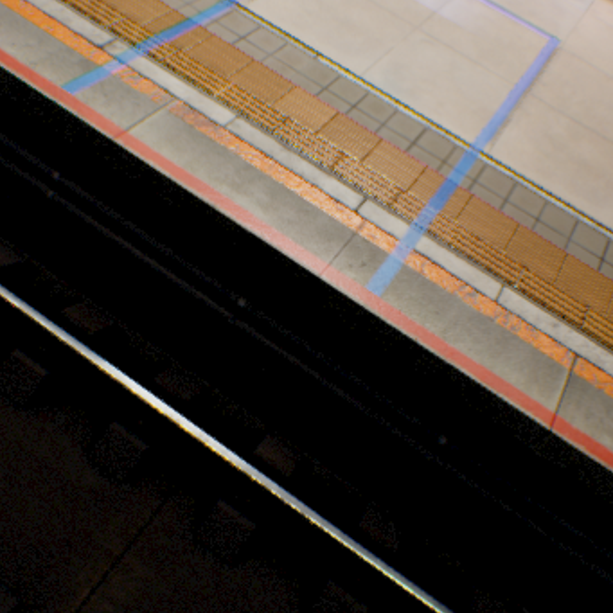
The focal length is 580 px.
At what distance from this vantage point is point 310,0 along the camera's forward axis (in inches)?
264

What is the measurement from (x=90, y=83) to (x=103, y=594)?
160 inches

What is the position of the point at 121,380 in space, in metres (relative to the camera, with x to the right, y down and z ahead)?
(-1.44, 0.57, 4.39)

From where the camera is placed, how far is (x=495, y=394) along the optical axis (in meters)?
4.21

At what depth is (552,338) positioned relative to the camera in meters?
4.69

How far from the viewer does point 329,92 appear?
19.1 ft

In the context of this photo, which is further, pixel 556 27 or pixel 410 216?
pixel 556 27

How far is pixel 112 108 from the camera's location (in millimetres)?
4841

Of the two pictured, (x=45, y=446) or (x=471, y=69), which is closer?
(x=45, y=446)

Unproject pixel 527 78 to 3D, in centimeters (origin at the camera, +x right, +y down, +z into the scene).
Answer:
(262, -271, 706)

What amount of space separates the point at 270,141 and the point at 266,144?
66 millimetres

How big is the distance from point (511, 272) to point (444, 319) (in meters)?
0.93

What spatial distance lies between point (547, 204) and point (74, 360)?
461 cm

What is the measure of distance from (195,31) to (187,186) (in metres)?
2.15

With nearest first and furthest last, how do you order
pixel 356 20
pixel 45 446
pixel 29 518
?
pixel 29 518
pixel 45 446
pixel 356 20

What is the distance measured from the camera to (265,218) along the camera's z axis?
4.60 meters

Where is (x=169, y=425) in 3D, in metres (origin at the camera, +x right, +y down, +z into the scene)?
(-1.09, 0.94, 4.47)

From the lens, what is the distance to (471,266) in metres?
4.92

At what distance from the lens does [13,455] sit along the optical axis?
13.8 ft

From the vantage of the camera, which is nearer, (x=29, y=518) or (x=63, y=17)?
(x=29, y=518)

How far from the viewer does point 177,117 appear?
500 cm

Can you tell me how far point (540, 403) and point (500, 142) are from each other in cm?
302

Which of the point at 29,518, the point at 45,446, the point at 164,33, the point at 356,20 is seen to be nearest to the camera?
the point at 29,518
